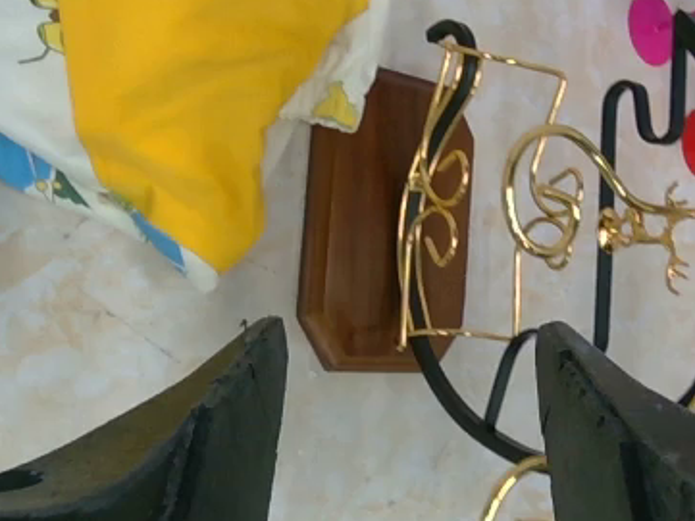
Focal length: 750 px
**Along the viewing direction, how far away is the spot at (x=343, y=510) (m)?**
0.527m

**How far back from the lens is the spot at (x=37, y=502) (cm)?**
6.5cm

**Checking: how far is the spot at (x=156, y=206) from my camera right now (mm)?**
406mm

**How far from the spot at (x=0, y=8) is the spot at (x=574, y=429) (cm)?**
37.4cm

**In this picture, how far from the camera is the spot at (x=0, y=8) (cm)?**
38.4cm

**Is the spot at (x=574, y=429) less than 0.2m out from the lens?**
Yes

